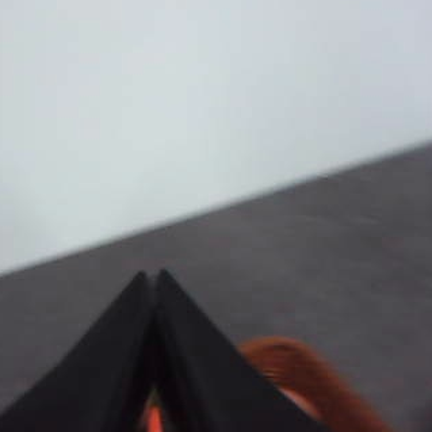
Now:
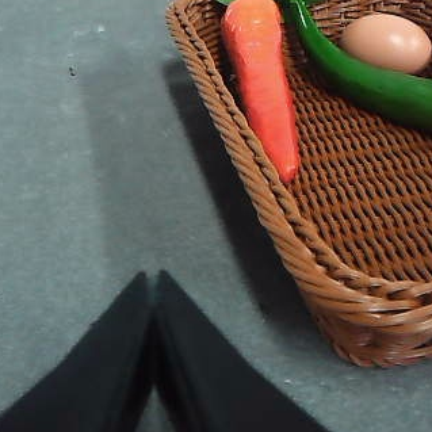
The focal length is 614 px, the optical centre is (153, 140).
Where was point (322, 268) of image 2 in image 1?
out of view
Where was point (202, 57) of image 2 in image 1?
out of view
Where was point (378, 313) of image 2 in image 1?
out of view
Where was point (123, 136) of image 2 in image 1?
out of view
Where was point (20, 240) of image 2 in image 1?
out of view
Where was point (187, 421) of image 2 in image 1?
on the gripper
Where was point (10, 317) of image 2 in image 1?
out of view
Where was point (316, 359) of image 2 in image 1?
out of view
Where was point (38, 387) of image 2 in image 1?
on the gripper
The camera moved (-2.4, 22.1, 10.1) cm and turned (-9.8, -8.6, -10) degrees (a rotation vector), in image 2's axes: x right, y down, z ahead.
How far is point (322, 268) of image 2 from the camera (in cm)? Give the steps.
In image 1: out of view, so can't triangulate
Depth by eye ≈ 20.7 cm
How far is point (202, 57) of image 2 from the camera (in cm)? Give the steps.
In image 1: out of view, so can't triangulate
Depth by eye ≈ 34.8 cm
